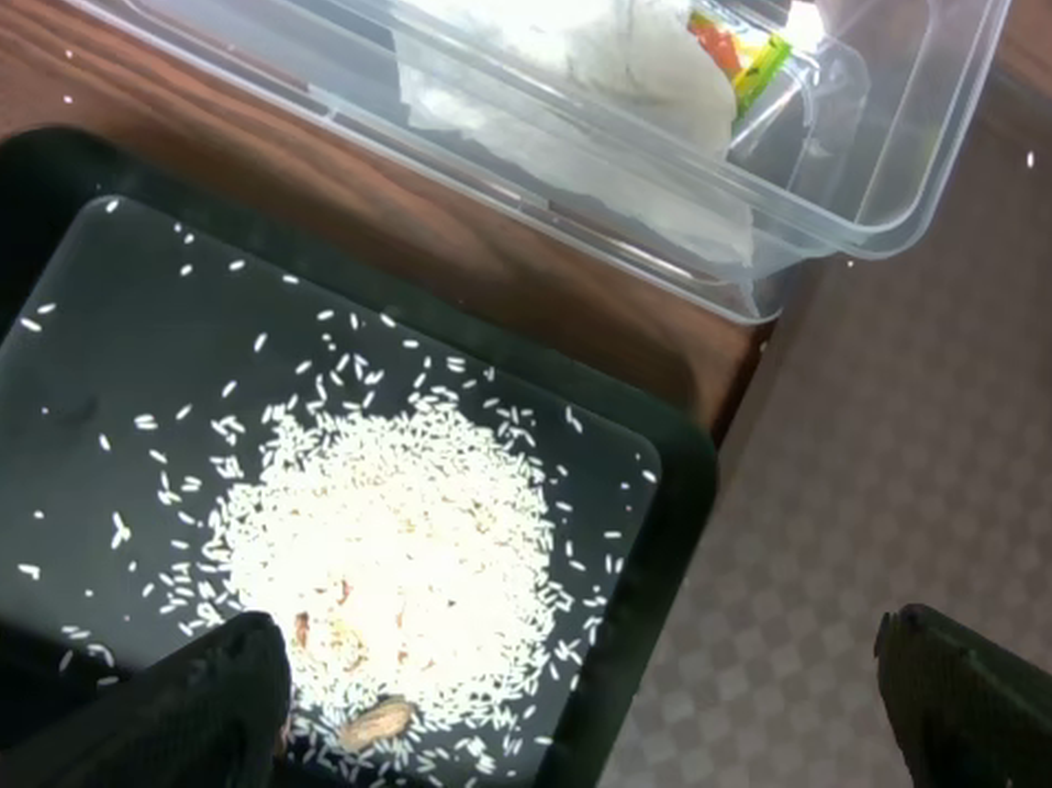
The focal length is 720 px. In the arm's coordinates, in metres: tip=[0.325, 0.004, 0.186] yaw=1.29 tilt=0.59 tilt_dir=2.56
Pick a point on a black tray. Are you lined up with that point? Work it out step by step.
Black tray: pixel (69, 207)
Where the gripper would land: (479, 529)
Gap right in the picture ≈ -0.156 m
Gap up in the picture ≈ 0.119 m
Picture right, in the arm's axes = (cos(yaw), sin(yaw)) = (cos(1.29), sin(1.29)) = (0.277, 0.961)
Picture up, in the arm's axes = (-sin(yaw), cos(yaw)) = (-0.961, 0.277)
Move = gap right · picture right + gap up · picture up = -0.156 · (0.277, 0.961) + 0.119 · (-0.961, 0.277) = (-0.158, -0.117) m
Goal = tip + move = (0.325, 0.004) + (-0.158, -0.117) = (0.167, -0.113) m
Distance to move = √((-0.158)² + (-0.117)²) = 0.197 m
Lined up (within 0.02 m)? 0.197 ≥ 0.02, so no
